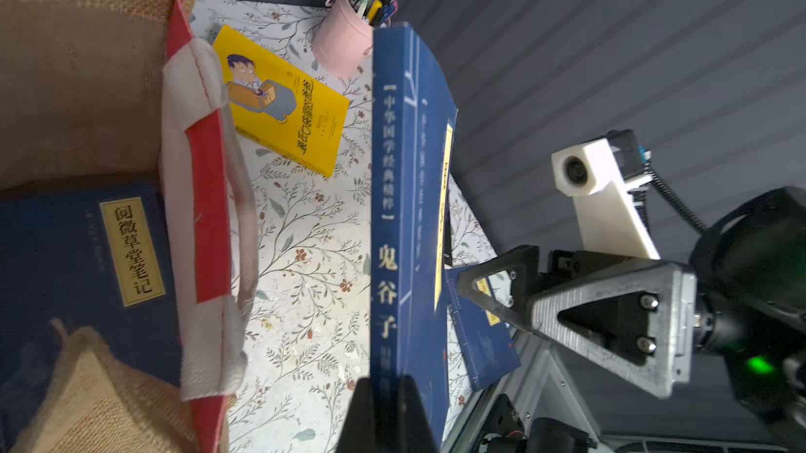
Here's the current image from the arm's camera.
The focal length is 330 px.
Starting at the navy book near 67,257 and applying the offset to the yellow book near 289,112 twice, on which side of the yellow book near 289,112 do you land, right or left?
Right.
After rotating the frame by 180°, which direction from the navy book near 67,257, left or right, would you look to find the yellow book near 289,112?
Left.
